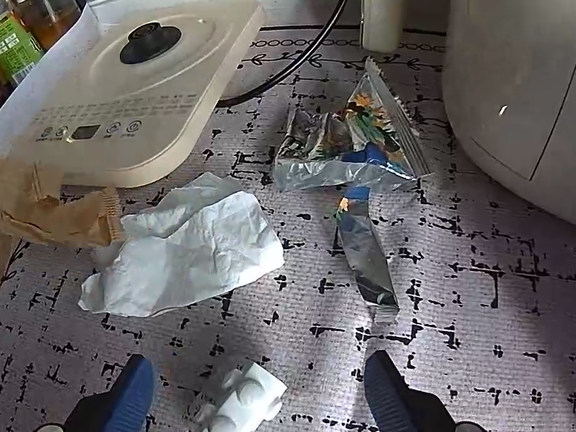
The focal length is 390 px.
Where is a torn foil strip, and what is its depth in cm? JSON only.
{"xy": [365, 257], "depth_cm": 18.4}
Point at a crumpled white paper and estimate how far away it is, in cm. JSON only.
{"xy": [188, 252], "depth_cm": 19.2}
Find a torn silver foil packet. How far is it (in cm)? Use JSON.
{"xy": [346, 137], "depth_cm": 18.1}
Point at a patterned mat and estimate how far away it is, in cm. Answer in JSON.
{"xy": [478, 328], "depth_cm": 15.4}
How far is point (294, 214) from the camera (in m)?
0.21
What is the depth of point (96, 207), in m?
0.15
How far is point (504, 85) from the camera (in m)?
0.14
